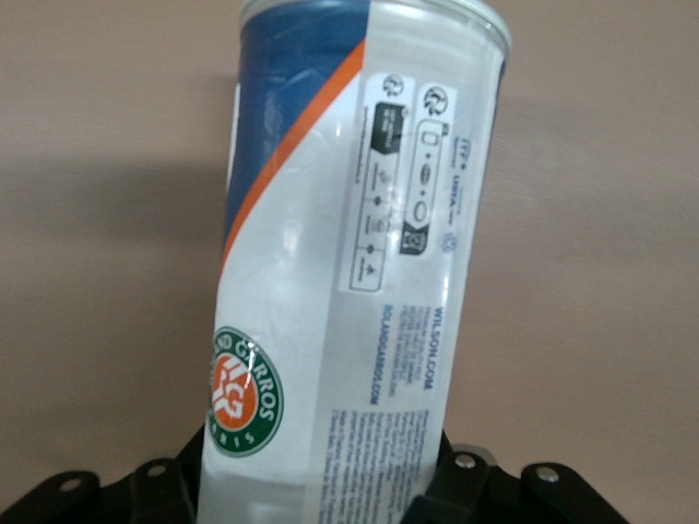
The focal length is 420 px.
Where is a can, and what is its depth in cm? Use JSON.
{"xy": [367, 97], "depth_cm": 8.4}
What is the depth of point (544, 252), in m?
0.18
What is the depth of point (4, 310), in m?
0.18
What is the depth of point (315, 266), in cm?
8.8
